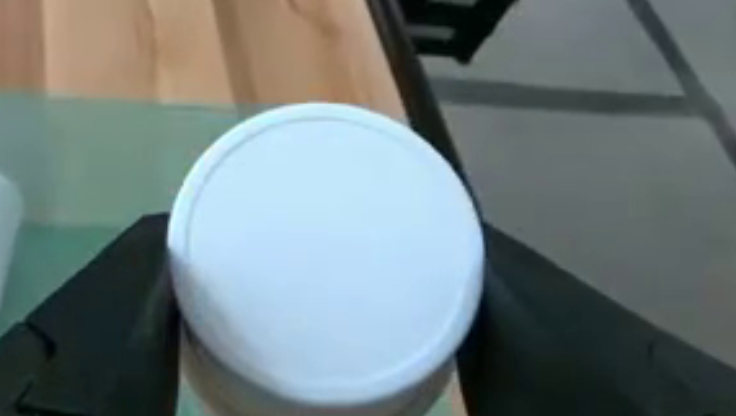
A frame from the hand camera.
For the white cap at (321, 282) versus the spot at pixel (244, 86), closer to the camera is the white cap at (321, 282).
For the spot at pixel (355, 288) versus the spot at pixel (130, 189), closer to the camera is the spot at pixel (355, 288).
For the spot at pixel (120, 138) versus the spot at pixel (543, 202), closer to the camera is the spot at pixel (120, 138).
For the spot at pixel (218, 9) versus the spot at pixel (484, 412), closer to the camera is the spot at pixel (484, 412).
